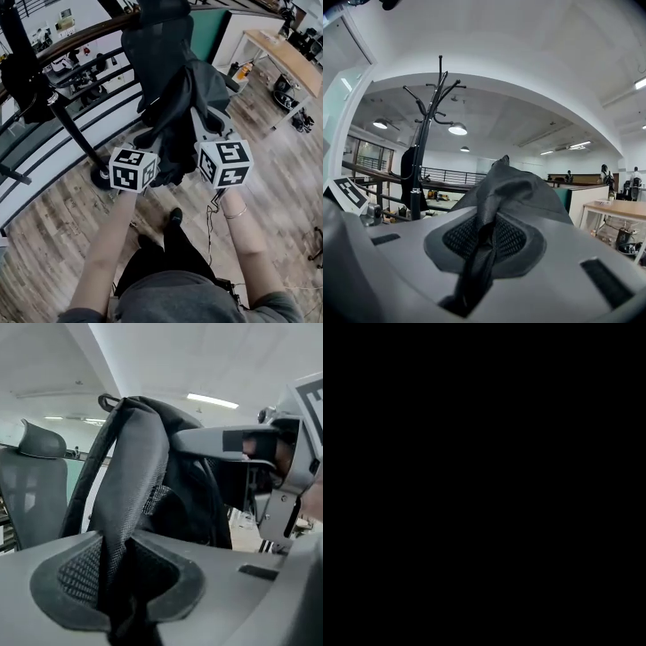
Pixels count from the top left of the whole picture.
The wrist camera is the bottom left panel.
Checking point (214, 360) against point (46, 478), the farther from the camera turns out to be point (214, 360).
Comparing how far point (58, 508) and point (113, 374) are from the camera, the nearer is point (58, 508).
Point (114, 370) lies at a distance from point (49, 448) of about 1.51 metres.
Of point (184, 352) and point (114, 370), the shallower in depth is point (114, 370).
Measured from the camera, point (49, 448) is 0.51 metres away.
